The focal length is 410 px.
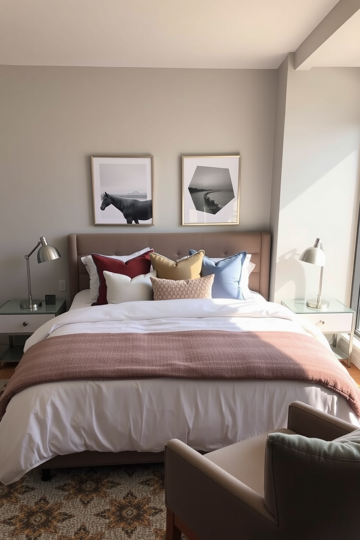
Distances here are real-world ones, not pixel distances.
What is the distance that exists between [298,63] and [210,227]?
5.08 feet

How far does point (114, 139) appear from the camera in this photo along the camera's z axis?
12.2ft

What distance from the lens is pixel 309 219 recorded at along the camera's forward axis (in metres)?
3.66

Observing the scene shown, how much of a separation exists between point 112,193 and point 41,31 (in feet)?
4.45

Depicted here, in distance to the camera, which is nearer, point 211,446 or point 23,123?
point 211,446

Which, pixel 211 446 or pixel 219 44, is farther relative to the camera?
pixel 219 44

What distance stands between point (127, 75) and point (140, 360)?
2.61 m

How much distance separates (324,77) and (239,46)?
2.62 ft

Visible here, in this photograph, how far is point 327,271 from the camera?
3736 millimetres

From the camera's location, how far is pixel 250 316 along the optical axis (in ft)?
9.71

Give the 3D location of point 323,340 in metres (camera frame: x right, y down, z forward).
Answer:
(0.99, 0.49, 2.84)

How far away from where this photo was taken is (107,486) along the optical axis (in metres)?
2.11

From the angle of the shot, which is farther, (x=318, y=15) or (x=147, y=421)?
(x=318, y=15)

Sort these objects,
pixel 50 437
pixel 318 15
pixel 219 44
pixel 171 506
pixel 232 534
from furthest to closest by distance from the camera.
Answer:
pixel 219 44 → pixel 318 15 → pixel 50 437 → pixel 171 506 → pixel 232 534

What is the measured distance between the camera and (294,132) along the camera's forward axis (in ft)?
11.6

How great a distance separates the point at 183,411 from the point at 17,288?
243 cm

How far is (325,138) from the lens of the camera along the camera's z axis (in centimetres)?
354

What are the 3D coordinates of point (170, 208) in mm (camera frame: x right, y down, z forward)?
(-87, -577, 3857)

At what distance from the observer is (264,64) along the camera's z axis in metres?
3.57

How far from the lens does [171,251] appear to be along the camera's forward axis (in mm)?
3812

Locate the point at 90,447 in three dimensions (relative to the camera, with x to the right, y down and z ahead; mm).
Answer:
(-443, 875, 2029)

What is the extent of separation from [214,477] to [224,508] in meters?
0.10

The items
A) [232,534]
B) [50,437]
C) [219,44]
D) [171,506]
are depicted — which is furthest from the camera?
[219,44]
